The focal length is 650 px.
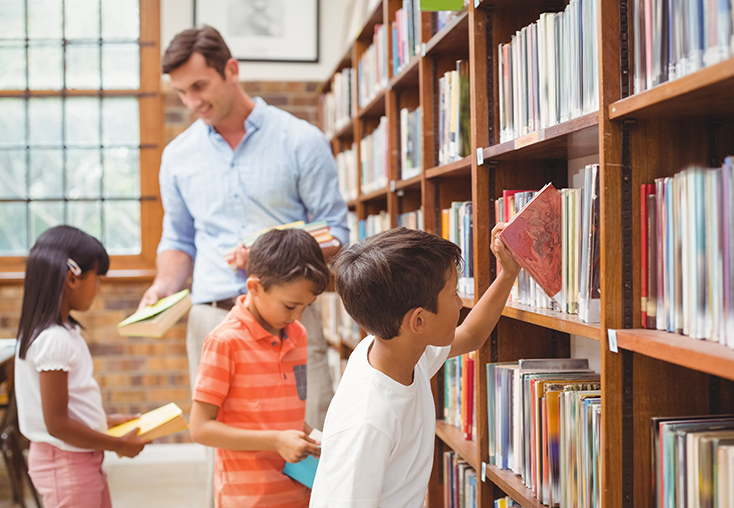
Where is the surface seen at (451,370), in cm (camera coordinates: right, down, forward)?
(25, 34, 191)

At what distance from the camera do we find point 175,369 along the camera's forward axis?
12.8 feet

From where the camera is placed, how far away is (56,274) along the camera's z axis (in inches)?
71.3

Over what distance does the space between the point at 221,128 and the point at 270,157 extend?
0.71 feet

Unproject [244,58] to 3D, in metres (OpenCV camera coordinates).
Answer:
(-0.75, -1.19, 3.98)

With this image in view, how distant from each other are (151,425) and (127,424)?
143mm

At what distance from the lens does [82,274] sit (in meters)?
1.89

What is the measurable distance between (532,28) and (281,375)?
97cm

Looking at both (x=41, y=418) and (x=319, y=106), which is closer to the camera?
(x=41, y=418)

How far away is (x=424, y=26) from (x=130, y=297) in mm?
2624

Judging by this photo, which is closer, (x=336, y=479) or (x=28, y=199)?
(x=336, y=479)

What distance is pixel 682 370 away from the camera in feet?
3.49

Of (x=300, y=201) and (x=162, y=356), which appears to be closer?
(x=300, y=201)

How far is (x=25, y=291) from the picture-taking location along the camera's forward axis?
1.82 meters

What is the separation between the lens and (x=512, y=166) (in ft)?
5.18

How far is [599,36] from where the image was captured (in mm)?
1037

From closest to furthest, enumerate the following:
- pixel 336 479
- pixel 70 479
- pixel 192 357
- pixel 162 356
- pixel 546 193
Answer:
pixel 336 479 < pixel 546 193 < pixel 70 479 < pixel 192 357 < pixel 162 356

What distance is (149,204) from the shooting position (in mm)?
4020

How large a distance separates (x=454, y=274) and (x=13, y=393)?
8.58 ft

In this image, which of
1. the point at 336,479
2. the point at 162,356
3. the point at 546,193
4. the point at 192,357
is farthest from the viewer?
the point at 162,356

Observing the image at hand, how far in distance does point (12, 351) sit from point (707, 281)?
2.81 meters

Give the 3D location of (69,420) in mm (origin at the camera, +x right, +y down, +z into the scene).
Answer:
(-775, 434, 1700)

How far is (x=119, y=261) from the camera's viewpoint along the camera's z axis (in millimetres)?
4004
